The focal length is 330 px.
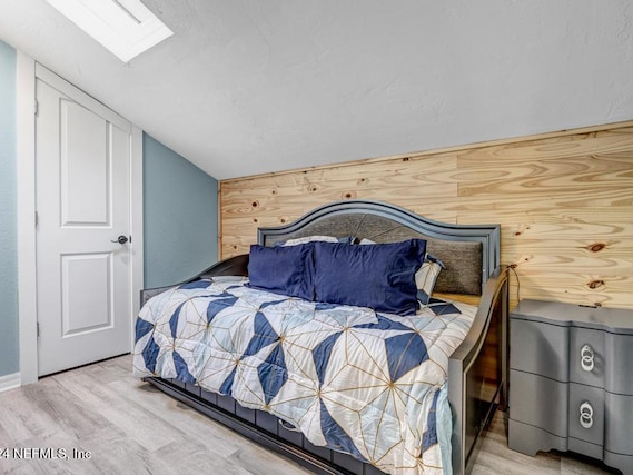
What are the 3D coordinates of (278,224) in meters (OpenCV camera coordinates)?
(-0.32, -0.12, 2.80)

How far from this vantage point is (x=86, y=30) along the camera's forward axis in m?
1.80

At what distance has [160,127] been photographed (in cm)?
256

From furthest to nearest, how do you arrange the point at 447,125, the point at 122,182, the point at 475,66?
1. the point at 122,182
2. the point at 447,125
3. the point at 475,66

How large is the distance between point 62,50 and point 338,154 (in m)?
1.79

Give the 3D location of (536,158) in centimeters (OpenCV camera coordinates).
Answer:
(117, -42, 171)

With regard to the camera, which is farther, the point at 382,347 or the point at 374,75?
the point at 374,75

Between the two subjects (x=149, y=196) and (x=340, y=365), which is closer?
(x=340, y=365)

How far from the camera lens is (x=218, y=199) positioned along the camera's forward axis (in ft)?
10.8

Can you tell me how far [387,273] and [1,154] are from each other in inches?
94.1

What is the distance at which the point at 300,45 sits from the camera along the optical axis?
5.07 ft

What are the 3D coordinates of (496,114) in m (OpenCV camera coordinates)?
(0.92, -0.63, 1.64)

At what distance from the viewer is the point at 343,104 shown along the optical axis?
185cm

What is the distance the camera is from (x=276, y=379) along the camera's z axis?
1351 mm

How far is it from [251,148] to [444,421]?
217cm

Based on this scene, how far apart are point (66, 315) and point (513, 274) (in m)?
2.87

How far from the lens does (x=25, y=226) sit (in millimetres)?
2085

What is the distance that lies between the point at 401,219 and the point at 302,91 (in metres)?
1.00

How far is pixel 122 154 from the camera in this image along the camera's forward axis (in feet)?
8.38

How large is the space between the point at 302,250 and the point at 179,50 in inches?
51.1

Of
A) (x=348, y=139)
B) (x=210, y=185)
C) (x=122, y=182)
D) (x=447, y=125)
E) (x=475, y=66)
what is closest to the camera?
(x=475, y=66)

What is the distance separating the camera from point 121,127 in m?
2.53

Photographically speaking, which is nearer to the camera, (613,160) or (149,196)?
(613,160)
